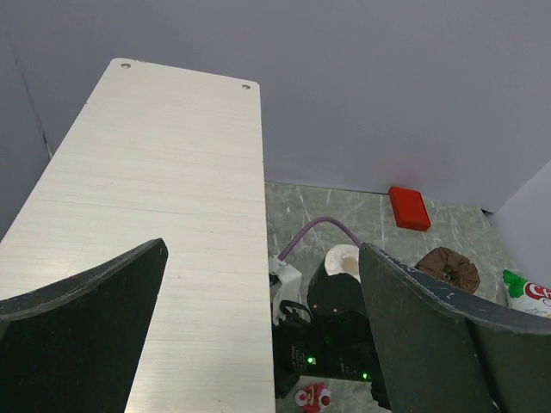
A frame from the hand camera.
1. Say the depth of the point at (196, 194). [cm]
Approx. 31.7 cm
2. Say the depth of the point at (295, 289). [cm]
Approx. 41.6 cm
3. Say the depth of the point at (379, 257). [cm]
Approx. 12.0 cm
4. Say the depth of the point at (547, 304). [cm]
Approx. 68.4 cm
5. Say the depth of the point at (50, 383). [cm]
Approx. 7.5 cm
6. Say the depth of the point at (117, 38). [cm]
Approx. 59.9 cm
